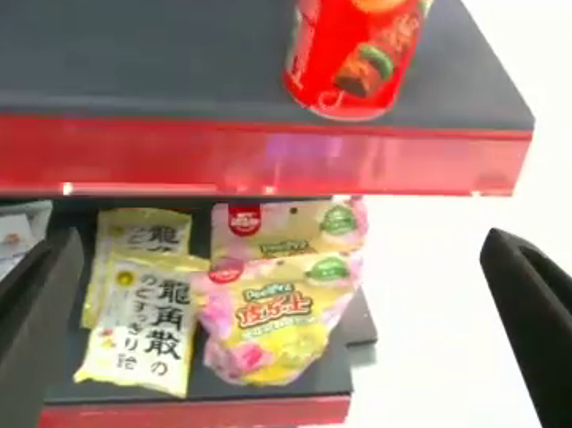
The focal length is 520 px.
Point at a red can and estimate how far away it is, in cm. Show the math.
Location: (358, 43)
Opposite edges: (293, 34), (412, 54)
Apparent size = √((412 − 293)² + (54 − 34)²) = 121 px
True size ≈ 6.0 cm
Depth = focal length × true size ÷ apparent size = 520 × 6.0 ÷ 121 = 25.8 cm
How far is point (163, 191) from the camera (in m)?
0.285
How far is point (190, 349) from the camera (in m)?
0.646
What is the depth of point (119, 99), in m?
0.270
